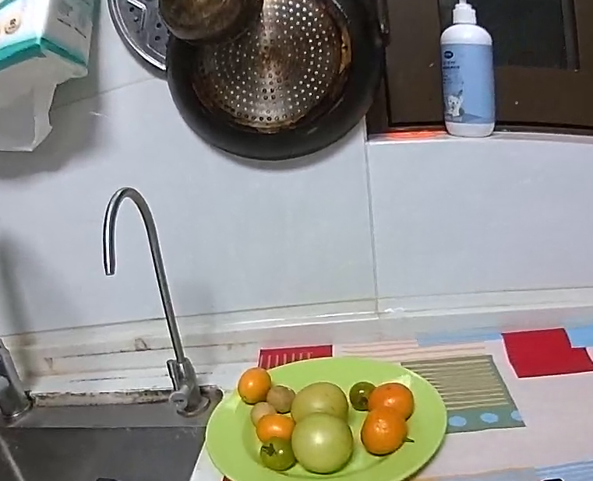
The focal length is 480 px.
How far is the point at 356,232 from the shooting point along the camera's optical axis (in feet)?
1.80

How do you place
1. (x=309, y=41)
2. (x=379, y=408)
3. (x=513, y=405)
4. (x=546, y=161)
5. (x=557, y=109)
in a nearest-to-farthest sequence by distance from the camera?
(x=379, y=408)
(x=513, y=405)
(x=309, y=41)
(x=546, y=161)
(x=557, y=109)

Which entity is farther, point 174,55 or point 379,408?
point 174,55

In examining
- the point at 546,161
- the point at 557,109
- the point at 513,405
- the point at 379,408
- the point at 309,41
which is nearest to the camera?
the point at 379,408

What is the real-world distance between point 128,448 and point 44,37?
439 millimetres

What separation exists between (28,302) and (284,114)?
0.45 m

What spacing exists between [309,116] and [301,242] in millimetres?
152

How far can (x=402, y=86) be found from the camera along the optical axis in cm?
57.0

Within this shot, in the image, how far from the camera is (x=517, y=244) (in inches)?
20.99

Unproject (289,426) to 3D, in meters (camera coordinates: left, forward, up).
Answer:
(0.007, 0.388, -0.159)

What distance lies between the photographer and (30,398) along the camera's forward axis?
568 millimetres

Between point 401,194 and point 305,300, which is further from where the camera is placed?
point 305,300

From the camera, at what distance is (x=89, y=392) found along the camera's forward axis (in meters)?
0.56

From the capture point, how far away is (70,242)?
0.58 meters

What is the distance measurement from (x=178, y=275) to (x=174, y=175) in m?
0.12

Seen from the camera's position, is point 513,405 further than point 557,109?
No

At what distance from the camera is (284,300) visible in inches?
22.84

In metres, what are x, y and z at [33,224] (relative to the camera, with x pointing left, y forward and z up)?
(0.354, 0.582, 0.038)

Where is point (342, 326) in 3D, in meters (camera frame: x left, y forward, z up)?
(-0.055, 0.565, -0.103)

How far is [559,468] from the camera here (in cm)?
31.8

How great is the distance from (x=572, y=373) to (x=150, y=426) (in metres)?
0.48

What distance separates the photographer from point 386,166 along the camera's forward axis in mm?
528

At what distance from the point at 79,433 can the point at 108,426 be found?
0.04 m
